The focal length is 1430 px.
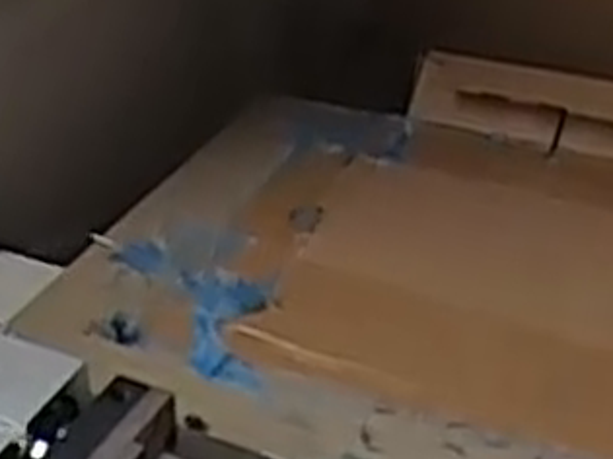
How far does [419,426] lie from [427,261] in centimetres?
12.9

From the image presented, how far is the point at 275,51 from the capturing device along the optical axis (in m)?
1.20

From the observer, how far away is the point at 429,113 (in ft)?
2.78

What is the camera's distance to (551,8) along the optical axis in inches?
39.96

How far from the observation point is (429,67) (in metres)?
0.85

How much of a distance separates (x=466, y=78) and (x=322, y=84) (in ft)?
1.28

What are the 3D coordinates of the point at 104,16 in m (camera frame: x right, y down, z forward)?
(-0.174, -0.184, 1.214)

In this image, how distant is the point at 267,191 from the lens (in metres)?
0.78

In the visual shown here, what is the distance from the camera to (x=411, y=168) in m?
0.81

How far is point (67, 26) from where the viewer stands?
1.23 metres

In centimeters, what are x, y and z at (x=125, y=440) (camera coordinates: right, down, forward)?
(-6.9, 8.0, 54.4)

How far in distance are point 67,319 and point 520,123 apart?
296 millimetres

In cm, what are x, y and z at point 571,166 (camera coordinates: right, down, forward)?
(14.4, -3.6, 81.3)

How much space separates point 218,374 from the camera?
0.65 metres

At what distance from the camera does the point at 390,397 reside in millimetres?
631
